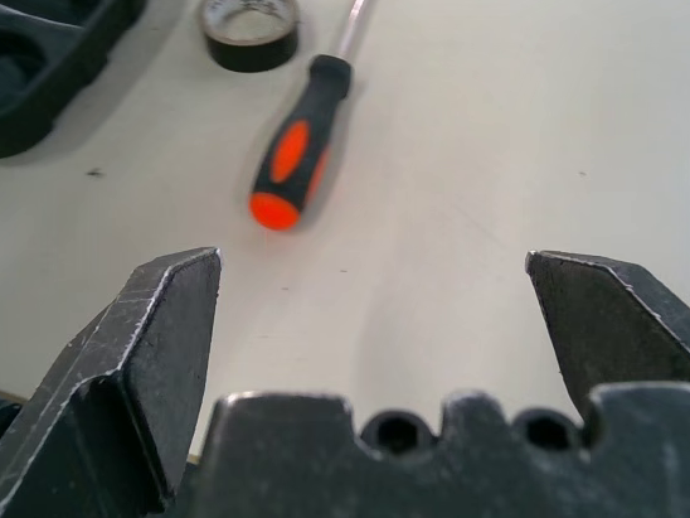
Q: The screwdriver @ (299, 151) or pixel (116, 427), which one's closer?
A: pixel (116, 427)
Q: What distance separates the screwdriver @ (299, 151) from pixel (165, 19)? Round it.
A: 5 inches
Q: How much distance separates the camera from pixel (375, 42)? Round it.
A: 11 inches
Q: Depth difference? pixel (165, 19) vs. pixel (392, 359). Round it.
A: 3 inches
Q: Between pixel (280, 67) and pixel (375, 42), what's the distance? Round it.
A: 2 inches
Q: How far do you reckon pixel (116, 427) is from pixel (406, 160)? Round it.
A: 8 inches
Q: i need the depth for pixel (218, 67)
Round it.
A: 10 inches
Q: Compute the norm of the vector from pixel (218, 67) to pixel (392, 359). Round it.
A: 7 inches
